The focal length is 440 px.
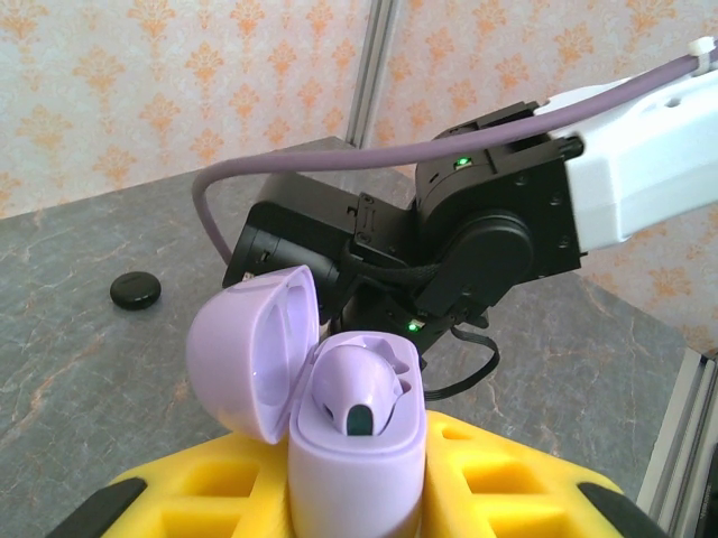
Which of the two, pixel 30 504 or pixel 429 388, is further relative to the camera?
pixel 429 388

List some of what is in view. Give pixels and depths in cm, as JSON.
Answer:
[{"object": "pale lilac charging case", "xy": [357, 448], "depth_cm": 5.8}]

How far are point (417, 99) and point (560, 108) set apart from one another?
0.69 m

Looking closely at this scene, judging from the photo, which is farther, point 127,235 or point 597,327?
point 597,327

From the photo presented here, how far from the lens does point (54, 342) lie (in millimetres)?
413

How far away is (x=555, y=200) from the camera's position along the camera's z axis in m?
0.18

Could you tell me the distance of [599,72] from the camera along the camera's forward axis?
61.6 cm

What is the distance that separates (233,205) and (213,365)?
616 millimetres

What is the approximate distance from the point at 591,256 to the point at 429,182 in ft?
2.03

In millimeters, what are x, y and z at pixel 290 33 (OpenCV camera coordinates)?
(-102, -380, 703)

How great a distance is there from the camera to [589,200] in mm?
175

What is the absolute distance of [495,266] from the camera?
0.598 feet

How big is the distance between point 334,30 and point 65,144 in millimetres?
471

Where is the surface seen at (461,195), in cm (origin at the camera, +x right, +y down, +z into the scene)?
(4.4, -3.0, 17.8)

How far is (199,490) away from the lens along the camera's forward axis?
0.07 meters

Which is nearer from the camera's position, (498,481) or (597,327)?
(498,481)

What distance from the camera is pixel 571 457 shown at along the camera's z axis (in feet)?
1.39

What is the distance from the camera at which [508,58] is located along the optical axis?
69.1 centimetres
